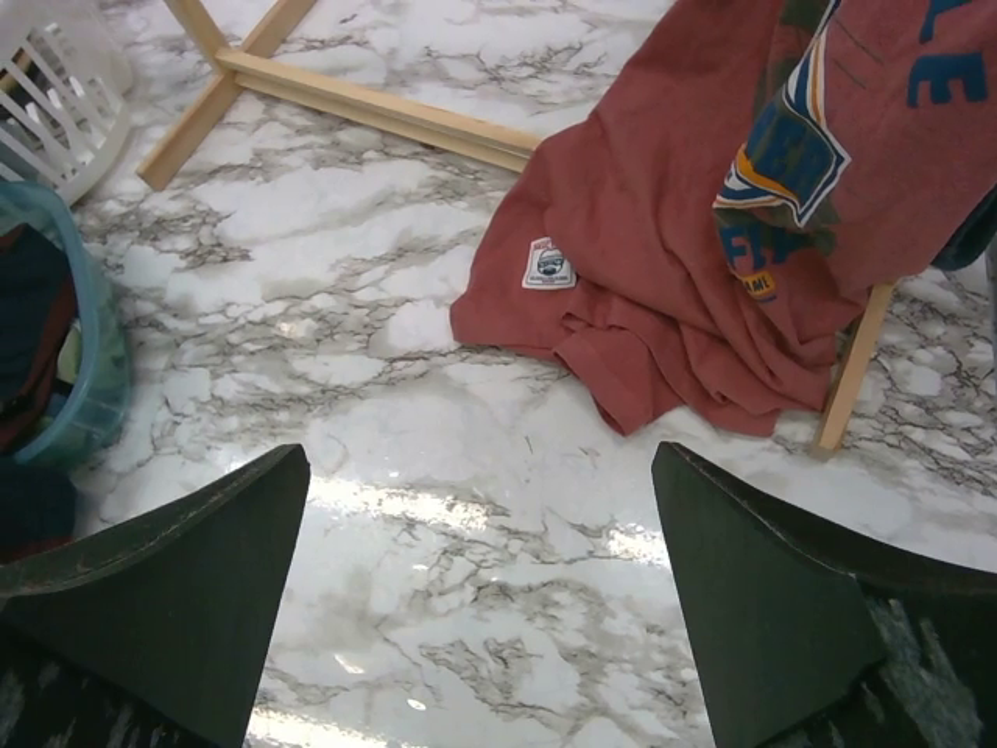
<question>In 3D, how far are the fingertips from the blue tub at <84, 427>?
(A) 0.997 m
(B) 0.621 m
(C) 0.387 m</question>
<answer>(C)</answer>
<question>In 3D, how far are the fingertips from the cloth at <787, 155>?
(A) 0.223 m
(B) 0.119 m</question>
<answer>(A)</answer>
